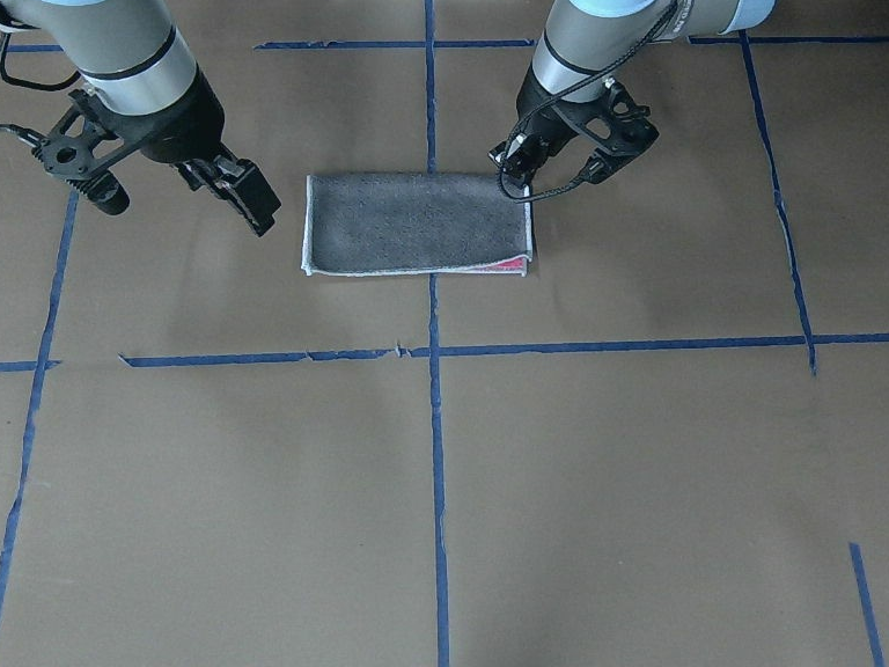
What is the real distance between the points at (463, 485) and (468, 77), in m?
0.486
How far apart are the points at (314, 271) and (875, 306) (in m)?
0.614
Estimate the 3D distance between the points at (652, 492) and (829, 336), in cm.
26.2
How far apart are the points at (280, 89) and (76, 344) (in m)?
0.366
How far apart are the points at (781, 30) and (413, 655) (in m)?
0.841
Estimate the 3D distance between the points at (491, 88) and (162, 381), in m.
0.496
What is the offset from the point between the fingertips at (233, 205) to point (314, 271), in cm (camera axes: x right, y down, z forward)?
5.6, 6.4, 9.7
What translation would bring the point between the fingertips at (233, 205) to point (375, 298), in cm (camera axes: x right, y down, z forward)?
12.2, 9.3, 9.3
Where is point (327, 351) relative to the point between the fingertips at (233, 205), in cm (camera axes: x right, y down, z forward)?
7.4, 14.7, 7.2
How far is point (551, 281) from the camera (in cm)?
87.6
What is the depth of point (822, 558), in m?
0.761
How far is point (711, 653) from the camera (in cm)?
72.7
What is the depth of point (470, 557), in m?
0.753
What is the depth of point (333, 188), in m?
0.889
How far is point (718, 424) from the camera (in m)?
0.816
